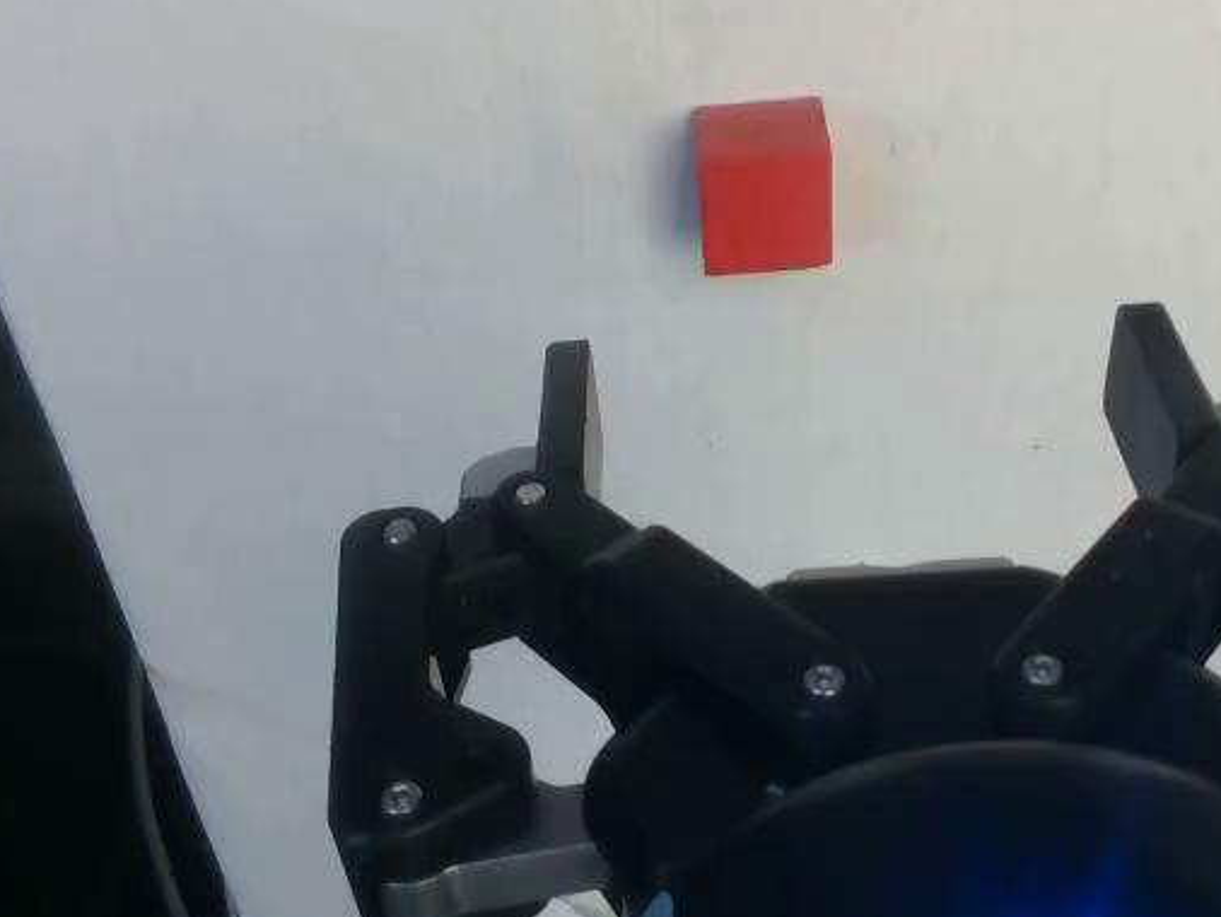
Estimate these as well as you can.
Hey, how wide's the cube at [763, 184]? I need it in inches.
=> Roughly 1.9 in.
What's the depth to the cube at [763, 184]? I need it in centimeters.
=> Roughly 54.4 cm from the viewpoint.
